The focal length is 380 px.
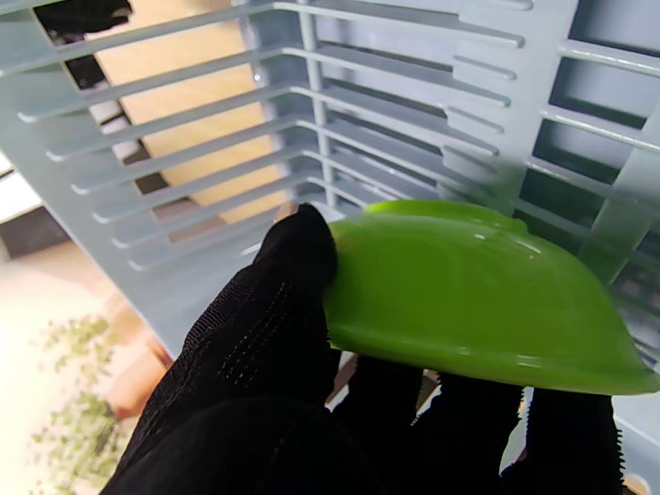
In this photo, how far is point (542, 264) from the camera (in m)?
0.104

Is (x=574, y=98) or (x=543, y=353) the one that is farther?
(x=574, y=98)

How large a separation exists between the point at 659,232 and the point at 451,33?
0.335ft

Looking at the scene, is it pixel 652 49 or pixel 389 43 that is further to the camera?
pixel 389 43

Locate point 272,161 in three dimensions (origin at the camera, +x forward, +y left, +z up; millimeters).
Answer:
(246, 37, 55)

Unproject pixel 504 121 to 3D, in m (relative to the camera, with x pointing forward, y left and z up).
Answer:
(0.145, -0.069, 0.049)

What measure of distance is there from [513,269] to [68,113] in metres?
0.210

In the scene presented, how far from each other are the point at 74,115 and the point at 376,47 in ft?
0.496

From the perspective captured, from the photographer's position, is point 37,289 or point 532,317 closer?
point 532,317

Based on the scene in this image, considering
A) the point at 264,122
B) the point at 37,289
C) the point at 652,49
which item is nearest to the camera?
the point at 652,49

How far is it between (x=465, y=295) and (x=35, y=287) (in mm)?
748

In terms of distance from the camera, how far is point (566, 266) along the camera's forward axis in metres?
0.106

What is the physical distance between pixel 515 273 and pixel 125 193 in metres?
0.213

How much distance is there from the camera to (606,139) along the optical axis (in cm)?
12.6

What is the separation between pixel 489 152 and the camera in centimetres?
15.6

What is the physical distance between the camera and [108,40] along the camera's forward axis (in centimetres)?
17.4

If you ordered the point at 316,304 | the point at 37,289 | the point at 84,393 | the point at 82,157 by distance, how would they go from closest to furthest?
1. the point at 316,304
2. the point at 82,157
3. the point at 84,393
4. the point at 37,289

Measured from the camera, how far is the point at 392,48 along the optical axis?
0.174 meters

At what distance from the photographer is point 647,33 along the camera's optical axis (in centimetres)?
10.3

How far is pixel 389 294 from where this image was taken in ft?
0.327

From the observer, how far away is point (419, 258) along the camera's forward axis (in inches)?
4.08

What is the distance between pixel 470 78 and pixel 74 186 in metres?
0.205

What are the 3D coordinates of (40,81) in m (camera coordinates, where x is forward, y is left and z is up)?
(0.176, 0.131, 0.075)
